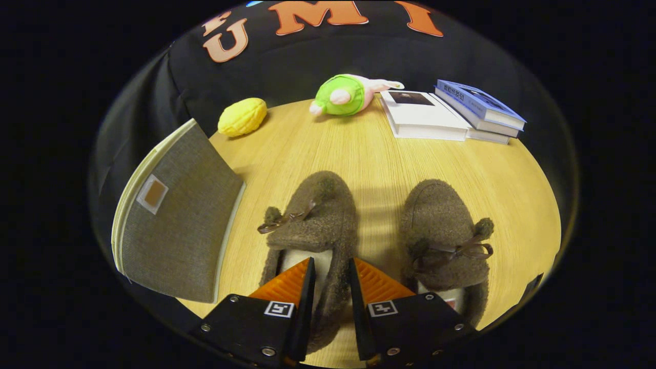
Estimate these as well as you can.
Under 100mm from the camera, the white book at (420,114)? Yes or no? Answer: no
I want the one farther from the camera, the round wooden table at (379,154) or the yellow toy at (242,117). Tell me briefly. Answer: The yellow toy.
Would you say the spot at (447,207) lies more than 90mm from where the camera is? Yes or no? Answer: yes
From where the camera stands, is the spot at (336,96) or the spot at (239,221) closer? Tell me briefly. Answer: The spot at (239,221) is closest.
Guess how far the spot at (366,178) is from the lens. Give it in millimetres. Tell me briefly. Answer: Estimated at 246mm.
